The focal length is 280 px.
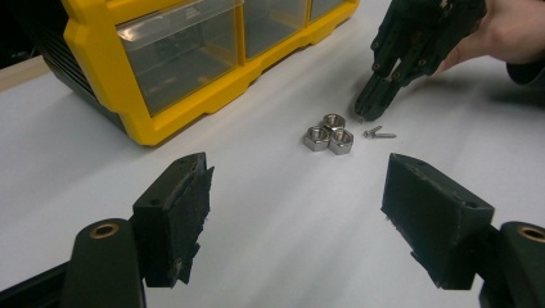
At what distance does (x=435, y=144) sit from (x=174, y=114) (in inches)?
9.65

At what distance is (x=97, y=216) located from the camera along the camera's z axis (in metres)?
0.207

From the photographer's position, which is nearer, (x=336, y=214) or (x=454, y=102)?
(x=336, y=214)

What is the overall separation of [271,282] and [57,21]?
221 mm

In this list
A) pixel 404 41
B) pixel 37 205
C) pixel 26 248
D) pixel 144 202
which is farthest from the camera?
pixel 404 41

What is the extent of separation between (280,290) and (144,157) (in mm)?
160

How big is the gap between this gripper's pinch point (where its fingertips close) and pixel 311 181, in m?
0.123

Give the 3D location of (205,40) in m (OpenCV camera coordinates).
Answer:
(-0.060, -0.101, 0.246)

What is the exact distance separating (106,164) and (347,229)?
0.207m

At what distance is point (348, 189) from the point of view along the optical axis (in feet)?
0.752

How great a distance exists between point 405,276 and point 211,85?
231 millimetres

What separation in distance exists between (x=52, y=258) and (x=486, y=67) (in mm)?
493

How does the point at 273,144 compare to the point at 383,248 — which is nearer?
the point at 383,248

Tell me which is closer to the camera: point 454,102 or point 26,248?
point 26,248

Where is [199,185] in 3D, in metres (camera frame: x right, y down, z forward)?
(-0.024, 0.010, 0.094)

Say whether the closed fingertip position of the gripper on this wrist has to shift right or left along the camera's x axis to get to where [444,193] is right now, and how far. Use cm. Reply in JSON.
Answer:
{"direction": "right", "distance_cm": 3.6}

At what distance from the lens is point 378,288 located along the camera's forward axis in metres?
0.179

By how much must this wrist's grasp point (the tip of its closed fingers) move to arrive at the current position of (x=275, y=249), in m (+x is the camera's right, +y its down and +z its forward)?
(-0.007, 0.059, 0.081)

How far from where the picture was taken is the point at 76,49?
165 millimetres

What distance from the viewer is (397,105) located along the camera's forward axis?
30.1cm

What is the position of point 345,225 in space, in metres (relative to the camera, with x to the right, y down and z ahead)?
(0.054, 0.053, 0.208)

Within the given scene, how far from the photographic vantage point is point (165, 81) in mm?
234

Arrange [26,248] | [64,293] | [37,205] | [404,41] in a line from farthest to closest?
[404,41]
[37,205]
[26,248]
[64,293]

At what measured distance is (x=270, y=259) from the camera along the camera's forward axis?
0.190 m

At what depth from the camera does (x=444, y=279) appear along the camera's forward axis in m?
0.074

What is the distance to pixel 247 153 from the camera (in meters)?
0.252

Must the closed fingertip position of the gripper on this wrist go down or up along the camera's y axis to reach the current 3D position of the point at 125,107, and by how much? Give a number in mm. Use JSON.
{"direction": "up", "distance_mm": 42}
